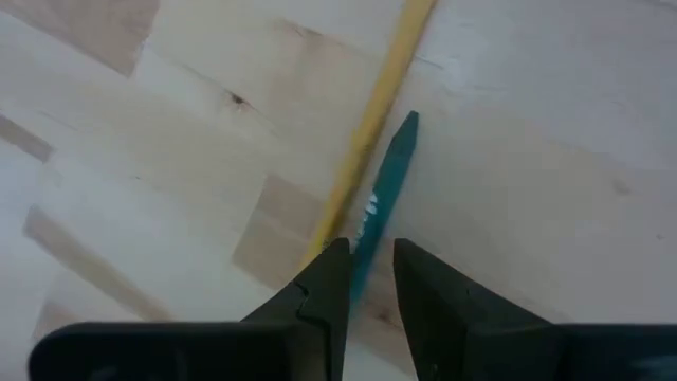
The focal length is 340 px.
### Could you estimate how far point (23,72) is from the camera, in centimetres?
The depth is 15.8 cm.

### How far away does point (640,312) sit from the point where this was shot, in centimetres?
Somewhere near 10.0 cm.

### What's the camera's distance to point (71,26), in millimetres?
That's 150 mm.

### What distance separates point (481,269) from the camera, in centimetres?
11.1 cm from the camera.

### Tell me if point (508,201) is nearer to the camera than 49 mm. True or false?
false

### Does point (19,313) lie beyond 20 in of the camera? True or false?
false

